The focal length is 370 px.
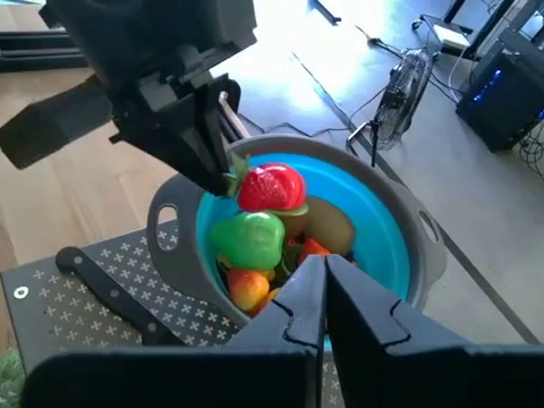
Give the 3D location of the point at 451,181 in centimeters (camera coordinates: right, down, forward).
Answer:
(111.1, -13.7, 219.5)

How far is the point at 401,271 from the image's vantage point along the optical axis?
30.6cm

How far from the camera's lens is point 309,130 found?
82.33 inches

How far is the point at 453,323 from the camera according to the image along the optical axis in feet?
5.149

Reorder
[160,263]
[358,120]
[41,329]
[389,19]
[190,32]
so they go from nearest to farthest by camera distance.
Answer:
[190,32], [160,263], [41,329], [358,120], [389,19]

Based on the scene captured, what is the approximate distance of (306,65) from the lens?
250.8 centimetres

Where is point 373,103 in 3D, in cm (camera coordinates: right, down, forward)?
(69.4, -68.5, 246.0)

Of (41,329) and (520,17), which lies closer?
(41,329)

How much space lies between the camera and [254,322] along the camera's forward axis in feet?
0.214

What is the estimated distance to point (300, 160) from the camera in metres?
0.352

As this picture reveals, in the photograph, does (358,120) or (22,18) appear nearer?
(22,18)

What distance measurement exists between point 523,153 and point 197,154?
3095mm

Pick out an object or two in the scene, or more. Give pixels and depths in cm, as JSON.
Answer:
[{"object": "grey rack", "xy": [71, 323], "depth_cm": 27.4}]

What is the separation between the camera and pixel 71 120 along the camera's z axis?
169mm

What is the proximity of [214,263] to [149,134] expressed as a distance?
0.113 metres

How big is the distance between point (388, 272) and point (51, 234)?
15.28 inches

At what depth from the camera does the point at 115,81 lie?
0.209 meters

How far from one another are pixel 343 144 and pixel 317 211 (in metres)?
1.835
